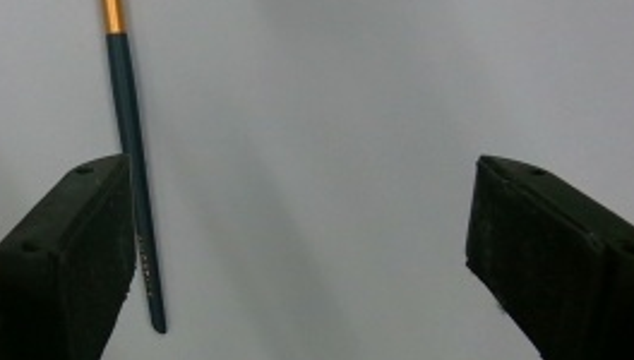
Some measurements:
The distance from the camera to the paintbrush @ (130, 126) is 17.5 cm.
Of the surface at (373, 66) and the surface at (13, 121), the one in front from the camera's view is the surface at (13, 121).
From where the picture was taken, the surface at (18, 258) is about 6.1 cm away.
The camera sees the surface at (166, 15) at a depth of 18.1 cm.
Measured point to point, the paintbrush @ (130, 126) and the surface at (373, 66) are 9.4 cm apart.
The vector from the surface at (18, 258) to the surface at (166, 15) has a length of 13.9 cm.
